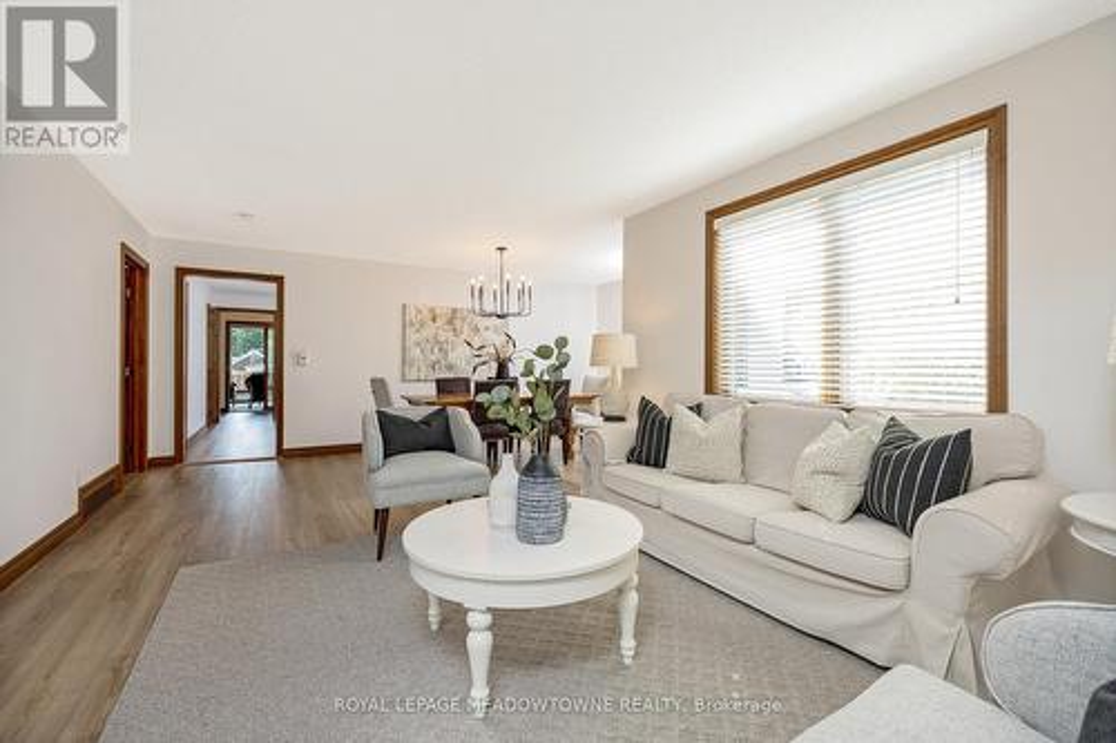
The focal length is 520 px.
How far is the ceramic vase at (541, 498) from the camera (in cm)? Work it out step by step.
Edges: (545, 453), (540, 545)
Physical size ≈ 32.6 cm
Size in the image = √((545 - 540)² + (545 - 453)²) = 92 px
Distance from the camera = focal length · physical size / size in the image = 520 · 32.6 / 92 = 184.3 cm
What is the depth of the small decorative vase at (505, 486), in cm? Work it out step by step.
Edges: (505, 452), (501, 530)
Physical size ≈ 29.8 cm
Size in the image = √((505 - 501)² + (530 - 452)²) = 78 px
Distance from the camera = focal length · physical size / size in the image = 520 · 29.8 / 78 = 198.7 cm
